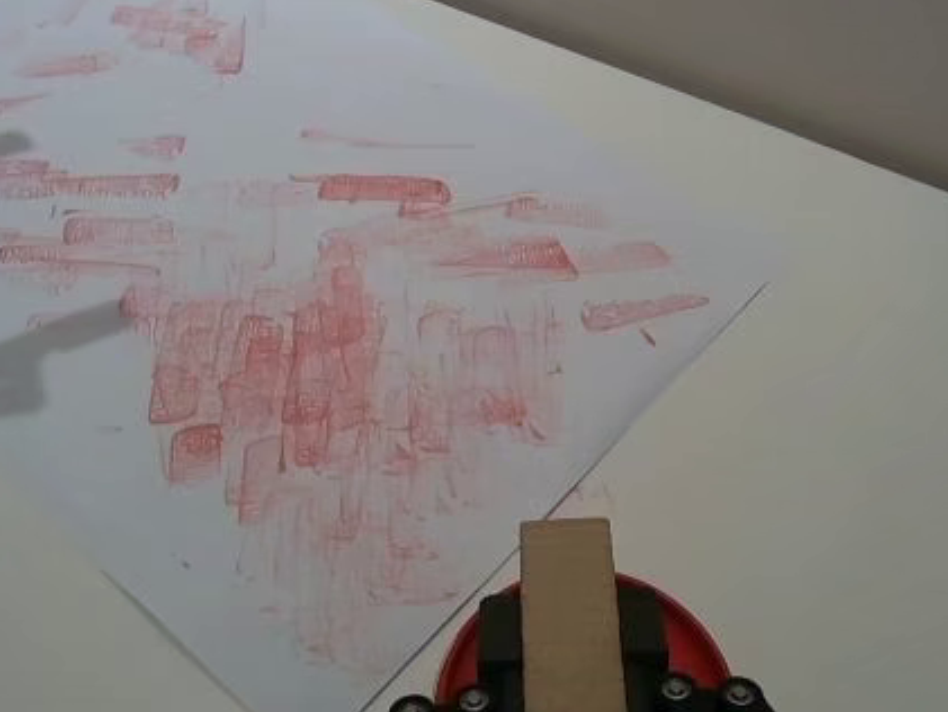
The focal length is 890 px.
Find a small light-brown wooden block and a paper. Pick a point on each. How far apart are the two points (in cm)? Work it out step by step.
Small light-brown wooden block: pixel (575, 695), depth ≈ 14.4 cm
Paper: pixel (300, 309), depth ≈ 25.7 cm
Gap in the image plane ≈ 10.5 cm
Depth gap = 25.7 − 14.4 = 11.3 cm
Total distance = √(gap in the image plane² + depth gap²) = √(10.5² + 11.3²) = 15.4 cm
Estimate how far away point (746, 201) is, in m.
0.312
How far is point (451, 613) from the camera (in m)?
0.205
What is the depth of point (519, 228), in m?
0.289
